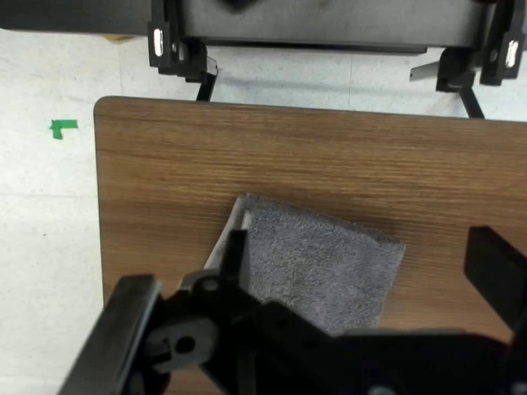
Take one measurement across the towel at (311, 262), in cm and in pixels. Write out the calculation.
Actual span ≈ 17.6 cm
Edge pixels: (226, 222), (386, 298)
Span in pixels = √((386 - 226)² + (298 - 222)²) = 177 px
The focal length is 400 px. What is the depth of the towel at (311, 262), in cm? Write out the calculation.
Depth = focal length × actual span / span in pixels = 400 × 17.6 / 177 = 39.8 cm
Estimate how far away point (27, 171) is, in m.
1.125
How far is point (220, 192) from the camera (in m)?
0.409
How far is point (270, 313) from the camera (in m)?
0.095
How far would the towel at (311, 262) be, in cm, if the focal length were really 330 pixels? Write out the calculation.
Depth = focal length × actual span / span in pixels = 330 × 17.6 / 177 = 32.8 cm
